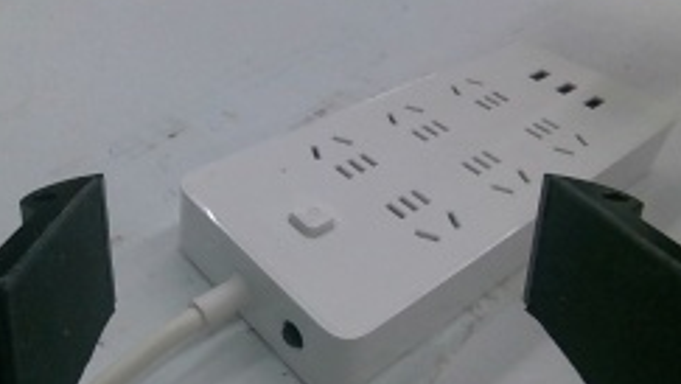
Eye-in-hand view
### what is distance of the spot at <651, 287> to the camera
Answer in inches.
3.3 inches.

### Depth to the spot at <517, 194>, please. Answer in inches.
8.8 inches.

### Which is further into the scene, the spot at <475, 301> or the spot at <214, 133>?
The spot at <214, 133>.

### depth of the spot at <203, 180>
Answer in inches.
8.0 inches.

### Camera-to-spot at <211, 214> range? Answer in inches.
7.5 inches.

